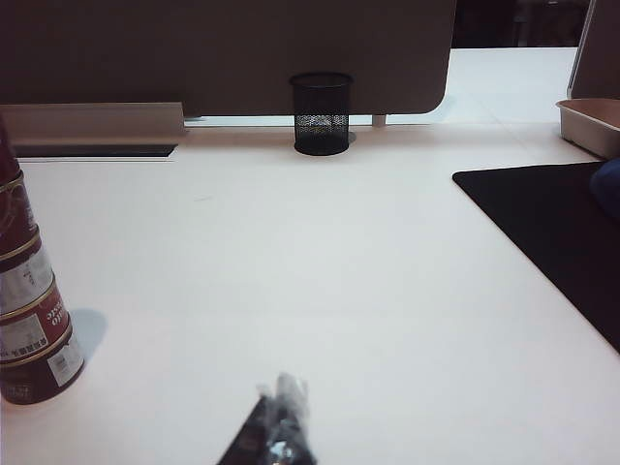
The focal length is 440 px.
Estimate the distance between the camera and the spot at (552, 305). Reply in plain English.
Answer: The spot at (552, 305) is at a depth of 355 mm.
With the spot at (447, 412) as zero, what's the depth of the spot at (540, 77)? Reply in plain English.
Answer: Along the optical axis, the spot at (540, 77) is offset behind the spot at (447, 412) by 759 mm.
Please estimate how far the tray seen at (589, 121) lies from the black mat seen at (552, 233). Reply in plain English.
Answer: The vector from the tray seen at (589, 121) to the black mat seen at (552, 233) has a length of 267 mm.
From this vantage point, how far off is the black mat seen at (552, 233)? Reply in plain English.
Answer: Seen from the camera, the black mat seen at (552, 233) lies at a depth of 444 mm.
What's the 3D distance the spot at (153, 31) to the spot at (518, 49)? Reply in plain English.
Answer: Between the spot at (153, 31) and the spot at (518, 49), the distance is 1123 mm.
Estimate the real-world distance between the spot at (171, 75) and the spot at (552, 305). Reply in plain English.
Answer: As the crow flies, the spot at (171, 75) to the spot at (552, 305) is 626 mm.
